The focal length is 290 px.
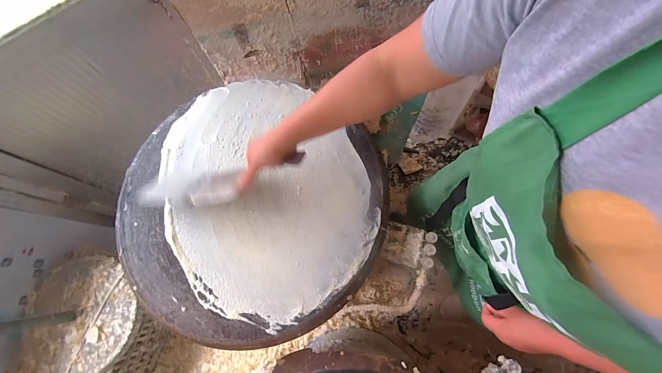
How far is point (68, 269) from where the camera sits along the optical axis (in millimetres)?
1103

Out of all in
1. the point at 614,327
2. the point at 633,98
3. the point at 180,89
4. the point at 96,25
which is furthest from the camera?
the point at 180,89

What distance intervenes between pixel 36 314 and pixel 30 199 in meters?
0.422

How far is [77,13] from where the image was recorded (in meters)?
0.739

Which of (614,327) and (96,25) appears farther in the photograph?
(96,25)

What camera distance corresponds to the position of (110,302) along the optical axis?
102.3 cm

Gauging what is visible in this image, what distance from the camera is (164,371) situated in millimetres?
1266

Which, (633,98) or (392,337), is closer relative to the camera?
(633,98)

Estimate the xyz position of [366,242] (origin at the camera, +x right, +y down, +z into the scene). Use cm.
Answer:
(7.8, 12.1, 61.6)

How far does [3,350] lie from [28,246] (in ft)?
1.289

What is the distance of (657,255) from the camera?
0.177m

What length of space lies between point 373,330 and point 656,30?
1280 mm

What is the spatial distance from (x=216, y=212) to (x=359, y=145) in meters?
0.372

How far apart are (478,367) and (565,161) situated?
1314mm

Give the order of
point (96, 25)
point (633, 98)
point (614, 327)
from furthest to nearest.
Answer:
point (96, 25)
point (614, 327)
point (633, 98)

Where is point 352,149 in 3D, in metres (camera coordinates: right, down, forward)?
(0.052, -0.088, 0.688)

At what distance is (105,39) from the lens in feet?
2.746

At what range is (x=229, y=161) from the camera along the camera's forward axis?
2.270ft

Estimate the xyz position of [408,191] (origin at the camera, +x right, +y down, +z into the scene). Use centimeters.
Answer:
(38.7, 2.7, 142.8)

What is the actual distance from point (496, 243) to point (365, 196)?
0.334m

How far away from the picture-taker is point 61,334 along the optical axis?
99.5 centimetres

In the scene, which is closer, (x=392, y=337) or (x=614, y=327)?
(x=614, y=327)

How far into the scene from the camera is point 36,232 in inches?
41.99
